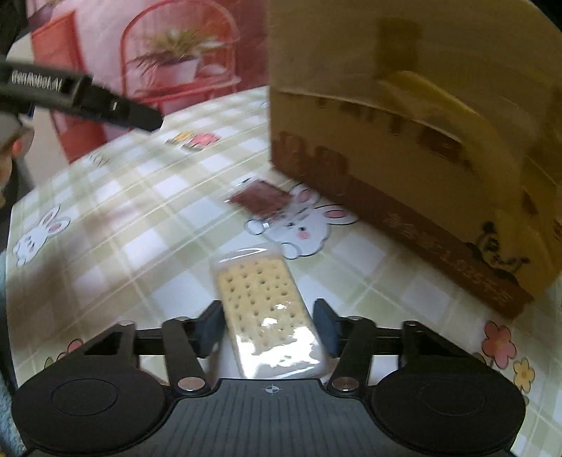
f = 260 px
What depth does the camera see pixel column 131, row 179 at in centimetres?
28.8
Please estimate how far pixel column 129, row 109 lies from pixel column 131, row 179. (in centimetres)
10.9
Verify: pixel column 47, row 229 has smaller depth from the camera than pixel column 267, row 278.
no
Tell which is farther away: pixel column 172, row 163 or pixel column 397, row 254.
pixel column 172, row 163
